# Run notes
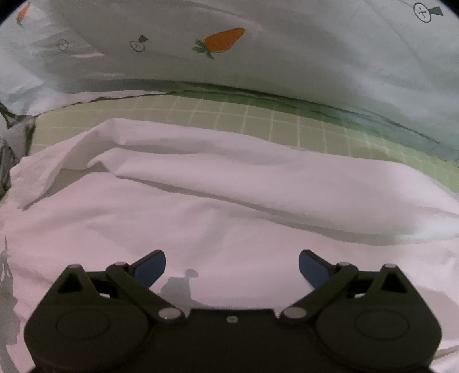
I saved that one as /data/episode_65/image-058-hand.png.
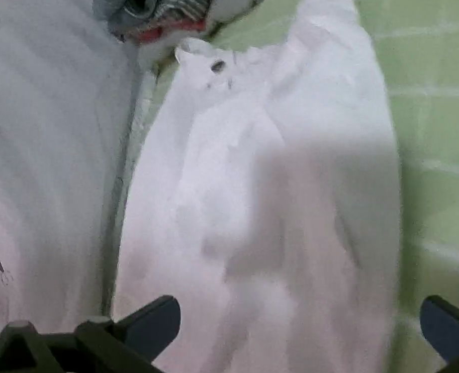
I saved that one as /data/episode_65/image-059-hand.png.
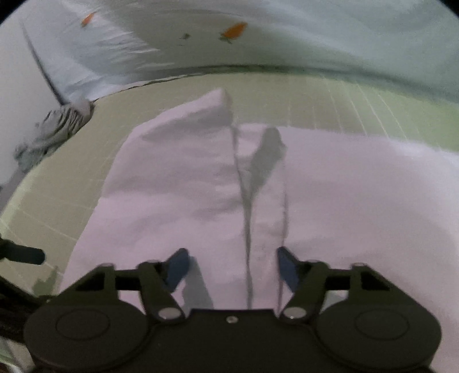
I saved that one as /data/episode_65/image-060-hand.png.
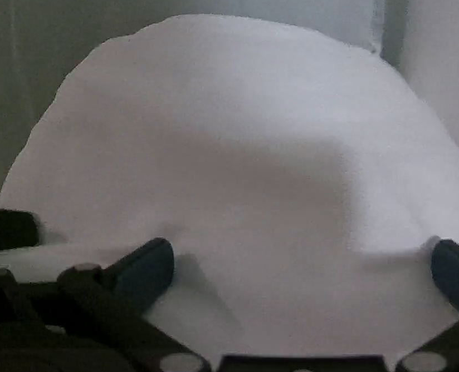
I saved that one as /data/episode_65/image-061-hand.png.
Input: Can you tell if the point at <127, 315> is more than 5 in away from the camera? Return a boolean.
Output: false
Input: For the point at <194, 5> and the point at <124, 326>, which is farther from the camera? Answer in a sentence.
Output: The point at <194, 5> sits farther back.
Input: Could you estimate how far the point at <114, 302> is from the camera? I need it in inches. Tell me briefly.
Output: Somewhere near 3.2 in.
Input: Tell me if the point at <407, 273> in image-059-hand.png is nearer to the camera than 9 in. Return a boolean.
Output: true
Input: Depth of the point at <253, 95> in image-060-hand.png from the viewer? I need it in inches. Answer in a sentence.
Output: The point at <253, 95> in image-060-hand.png sits about 14.5 in away.
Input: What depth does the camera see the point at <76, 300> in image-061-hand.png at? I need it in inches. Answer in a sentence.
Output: It's 3.2 in away.
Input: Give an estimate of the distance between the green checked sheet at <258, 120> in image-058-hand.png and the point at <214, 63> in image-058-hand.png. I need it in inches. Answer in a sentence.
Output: They're about 4.1 in apart.
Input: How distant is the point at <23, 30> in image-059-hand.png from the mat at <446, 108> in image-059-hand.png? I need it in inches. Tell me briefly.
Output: Around 26.8 in.
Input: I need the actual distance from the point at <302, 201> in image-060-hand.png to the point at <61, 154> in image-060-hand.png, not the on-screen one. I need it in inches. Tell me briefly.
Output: About 20.6 in, straight-line.
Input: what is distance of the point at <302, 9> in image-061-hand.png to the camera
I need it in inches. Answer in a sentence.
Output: Its depth is about 11.0 in.
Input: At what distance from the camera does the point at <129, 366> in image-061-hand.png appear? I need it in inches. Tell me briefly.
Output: Roughly 2.3 in.
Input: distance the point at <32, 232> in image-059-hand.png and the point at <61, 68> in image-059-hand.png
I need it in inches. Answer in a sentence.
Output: It comes to 12.1 in.
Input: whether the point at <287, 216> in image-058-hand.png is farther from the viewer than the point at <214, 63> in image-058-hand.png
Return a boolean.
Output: false
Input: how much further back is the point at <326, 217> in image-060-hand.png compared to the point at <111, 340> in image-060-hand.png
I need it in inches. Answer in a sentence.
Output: The point at <326, 217> in image-060-hand.png is farther by 5.5 in.
